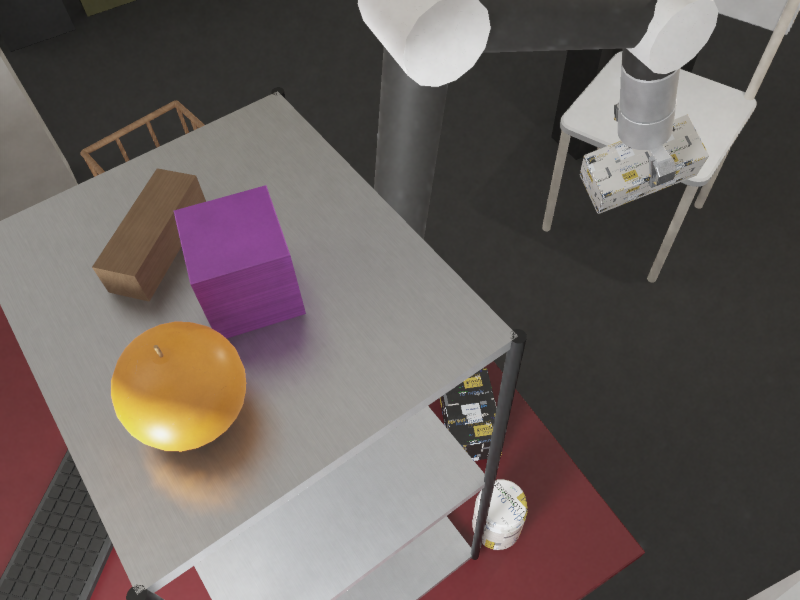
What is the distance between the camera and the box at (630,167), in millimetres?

1033mm

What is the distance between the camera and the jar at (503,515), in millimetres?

882mm

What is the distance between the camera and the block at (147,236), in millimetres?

504mm

